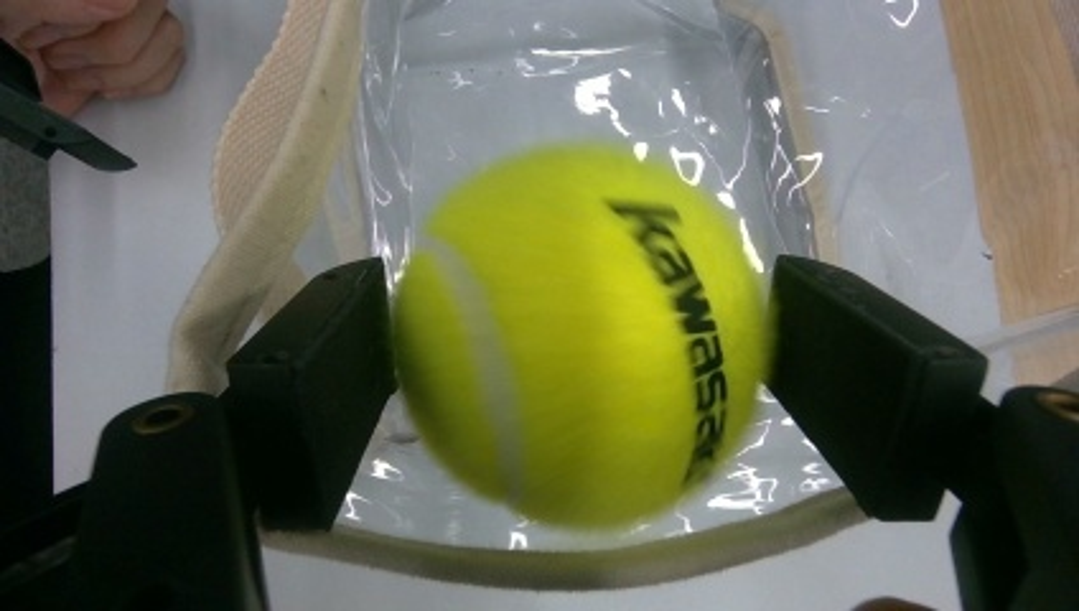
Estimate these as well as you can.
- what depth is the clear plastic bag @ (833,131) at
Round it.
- 12 inches.
